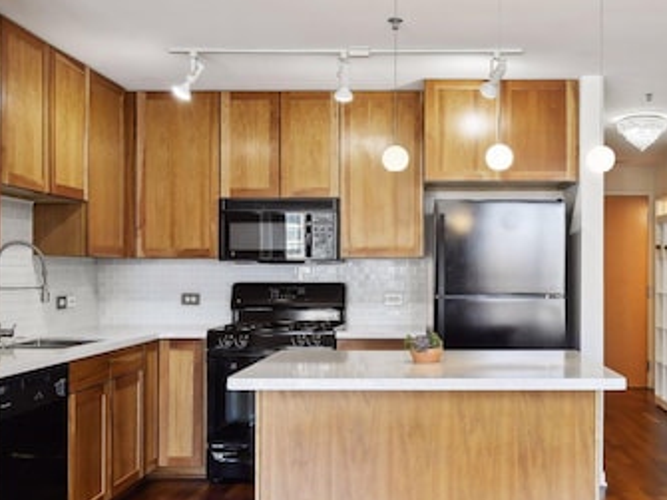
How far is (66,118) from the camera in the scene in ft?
13.7

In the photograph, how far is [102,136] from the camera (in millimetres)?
4639

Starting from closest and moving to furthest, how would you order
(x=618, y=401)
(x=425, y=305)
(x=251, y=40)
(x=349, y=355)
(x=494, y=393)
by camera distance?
(x=494, y=393), (x=349, y=355), (x=251, y=40), (x=425, y=305), (x=618, y=401)

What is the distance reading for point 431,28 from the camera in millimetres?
3545

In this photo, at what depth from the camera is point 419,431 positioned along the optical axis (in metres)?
2.65

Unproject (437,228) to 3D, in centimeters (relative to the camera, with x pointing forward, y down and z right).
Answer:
(445, -12, 60)

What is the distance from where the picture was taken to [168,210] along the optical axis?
16.2 ft

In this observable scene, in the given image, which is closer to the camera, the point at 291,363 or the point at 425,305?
the point at 291,363

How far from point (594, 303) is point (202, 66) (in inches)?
96.1

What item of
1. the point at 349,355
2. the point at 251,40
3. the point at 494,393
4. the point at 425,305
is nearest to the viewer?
the point at 494,393

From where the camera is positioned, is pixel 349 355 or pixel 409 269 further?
pixel 409 269

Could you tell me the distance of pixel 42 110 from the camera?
154 inches

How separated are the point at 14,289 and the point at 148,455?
1165 millimetres

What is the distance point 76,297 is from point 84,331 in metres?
0.24

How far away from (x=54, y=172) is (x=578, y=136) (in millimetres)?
2752

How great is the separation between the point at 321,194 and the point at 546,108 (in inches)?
56.1

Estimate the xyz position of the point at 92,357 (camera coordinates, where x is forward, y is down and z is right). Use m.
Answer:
(3.87, 0.51, -1.12)

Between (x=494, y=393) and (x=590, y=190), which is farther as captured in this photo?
(x=590, y=190)

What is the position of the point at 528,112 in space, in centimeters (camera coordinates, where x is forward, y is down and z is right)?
(438, -78, 111)

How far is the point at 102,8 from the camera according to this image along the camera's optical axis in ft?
11.4

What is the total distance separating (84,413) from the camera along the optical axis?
3.77 meters

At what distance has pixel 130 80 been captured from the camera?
4.74 meters

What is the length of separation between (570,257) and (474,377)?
232 cm
